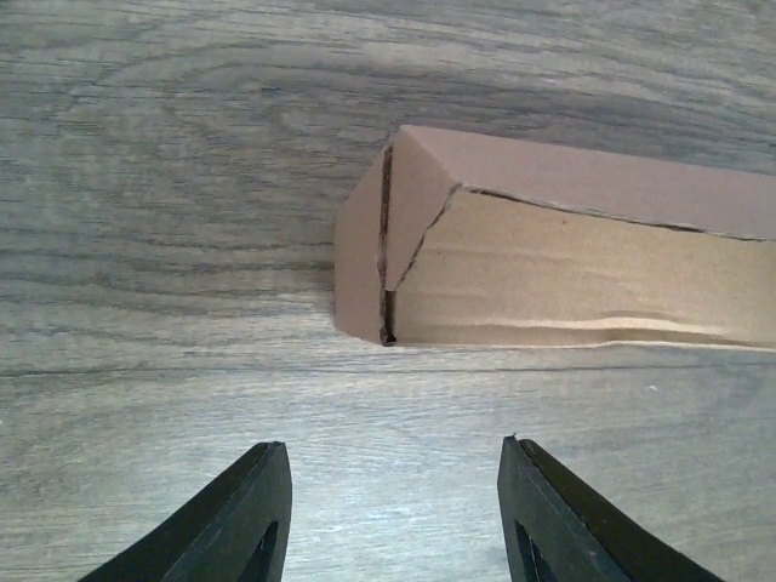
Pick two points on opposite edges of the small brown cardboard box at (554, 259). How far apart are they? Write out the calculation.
Physical size: about 5.3 cm
Endpoints: (554, 346), (556, 146)
Size in pixels = sqrt((556 - 554)^2 + (346 - 146)^2) = 200 px
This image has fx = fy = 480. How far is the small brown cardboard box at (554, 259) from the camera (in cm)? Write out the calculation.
Distance = focal length * physical size / size in pixels = 480 * 5.3 / 200 = 12.7 cm
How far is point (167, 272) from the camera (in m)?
0.19
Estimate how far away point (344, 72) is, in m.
0.21
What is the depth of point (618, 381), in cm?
24.1
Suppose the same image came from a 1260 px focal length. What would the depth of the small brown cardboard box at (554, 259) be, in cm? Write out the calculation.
Distance = focal length * physical size / size in pixels = 1260 * 5.3 / 200 = 33.4 cm
